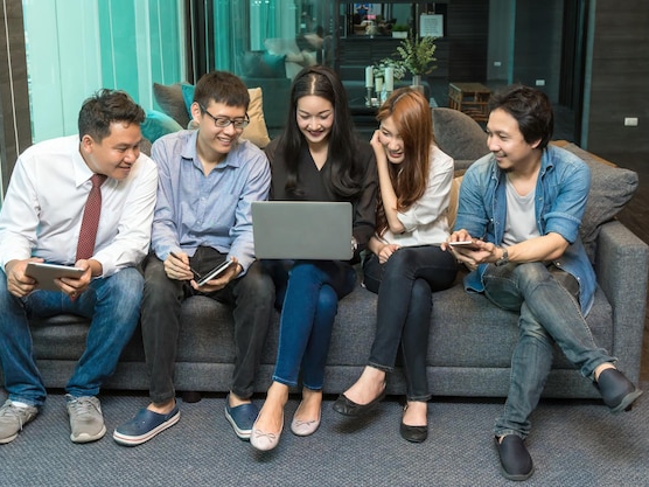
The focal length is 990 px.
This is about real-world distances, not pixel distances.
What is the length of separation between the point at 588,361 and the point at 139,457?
1.34 meters

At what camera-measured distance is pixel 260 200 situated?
3305 mm

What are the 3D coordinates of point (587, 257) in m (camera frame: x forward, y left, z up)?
(3.31, -0.88, -0.05)

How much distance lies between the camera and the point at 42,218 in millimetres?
3174

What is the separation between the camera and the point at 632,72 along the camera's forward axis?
29.1 ft

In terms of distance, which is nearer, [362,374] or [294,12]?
[362,374]

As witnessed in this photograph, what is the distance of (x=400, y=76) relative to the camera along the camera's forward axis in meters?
7.71

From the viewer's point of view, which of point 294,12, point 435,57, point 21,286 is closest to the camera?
point 21,286

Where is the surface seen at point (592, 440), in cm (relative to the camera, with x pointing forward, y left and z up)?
(304, -82, -60)

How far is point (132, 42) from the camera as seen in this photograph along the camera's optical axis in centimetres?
543

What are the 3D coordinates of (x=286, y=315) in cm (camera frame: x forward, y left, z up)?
(303, 12, -22)

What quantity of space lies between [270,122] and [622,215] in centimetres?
253

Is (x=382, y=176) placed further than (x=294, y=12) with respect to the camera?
No

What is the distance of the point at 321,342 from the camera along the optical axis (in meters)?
3.10

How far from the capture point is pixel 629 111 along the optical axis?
894 centimetres

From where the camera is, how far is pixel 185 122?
18.5 ft

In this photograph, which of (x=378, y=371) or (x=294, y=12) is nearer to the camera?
(x=378, y=371)

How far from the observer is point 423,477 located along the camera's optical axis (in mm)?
2806

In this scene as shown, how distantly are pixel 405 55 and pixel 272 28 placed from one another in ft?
4.15

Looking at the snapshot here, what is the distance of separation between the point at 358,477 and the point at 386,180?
101 centimetres

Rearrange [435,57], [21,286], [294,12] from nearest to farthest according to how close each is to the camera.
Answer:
1. [21,286]
2. [294,12]
3. [435,57]

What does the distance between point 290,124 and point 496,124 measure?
0.68 metres

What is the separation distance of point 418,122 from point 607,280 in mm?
823
